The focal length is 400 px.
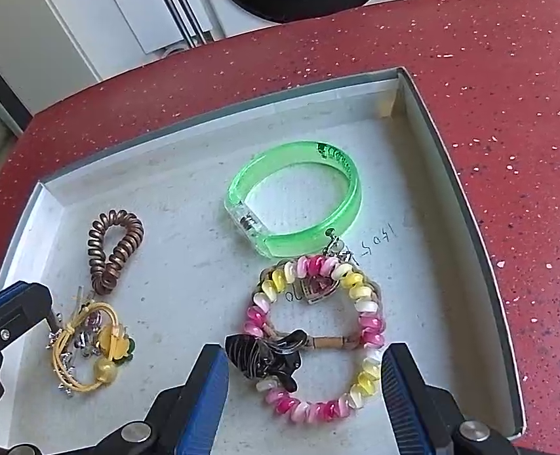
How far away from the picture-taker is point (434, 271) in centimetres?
17.7

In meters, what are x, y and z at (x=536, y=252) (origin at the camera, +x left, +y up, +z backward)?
(-0.125, -0.010, -0.168)

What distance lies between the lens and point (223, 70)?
36.2 centimetres

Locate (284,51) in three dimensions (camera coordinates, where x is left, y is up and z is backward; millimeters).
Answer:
(-3, 164, -351)

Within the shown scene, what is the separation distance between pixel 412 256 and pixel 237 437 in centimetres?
11.6

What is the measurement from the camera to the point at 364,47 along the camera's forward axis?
0.317 m

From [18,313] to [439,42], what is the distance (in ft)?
1.144

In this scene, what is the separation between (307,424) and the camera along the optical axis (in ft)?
0.506

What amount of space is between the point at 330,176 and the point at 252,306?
0.093m

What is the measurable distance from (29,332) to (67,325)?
0.064m

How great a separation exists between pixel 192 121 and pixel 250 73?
0.370 feet

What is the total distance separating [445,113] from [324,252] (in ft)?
0.441

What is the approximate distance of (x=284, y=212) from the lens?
22.4 centimetres

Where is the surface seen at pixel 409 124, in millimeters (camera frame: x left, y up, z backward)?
(-79, 64, -234)

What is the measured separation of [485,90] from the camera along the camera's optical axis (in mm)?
244

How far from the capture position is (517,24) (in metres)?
0.284

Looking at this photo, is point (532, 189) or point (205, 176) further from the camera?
point (205, 176)

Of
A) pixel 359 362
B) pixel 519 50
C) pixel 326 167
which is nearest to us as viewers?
pixel 359 362

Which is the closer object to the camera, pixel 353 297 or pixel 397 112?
pixel 353 297

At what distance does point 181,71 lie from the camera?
39.4cm

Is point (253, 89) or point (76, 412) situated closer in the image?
point (76, 412)

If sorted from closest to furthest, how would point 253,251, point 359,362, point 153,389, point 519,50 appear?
1. point 359,362
2. point 153,389
3. point 253,251
4. point 519,50

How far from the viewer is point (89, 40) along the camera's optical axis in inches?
34.20
